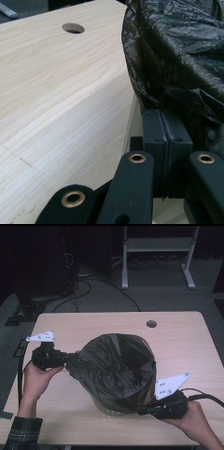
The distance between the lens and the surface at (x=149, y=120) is 0.10 m.
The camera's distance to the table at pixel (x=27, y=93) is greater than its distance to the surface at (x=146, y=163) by 0.26 m.
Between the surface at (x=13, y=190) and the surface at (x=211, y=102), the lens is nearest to the surface at (x=211, y=102).
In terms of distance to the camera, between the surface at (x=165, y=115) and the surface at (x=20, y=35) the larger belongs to the surface at (x=20, y=35).
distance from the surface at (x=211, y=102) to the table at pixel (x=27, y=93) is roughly 0.29 m
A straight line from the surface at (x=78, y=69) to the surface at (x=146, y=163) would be 0.34 m long.
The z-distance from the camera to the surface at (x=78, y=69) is 0.39 m.
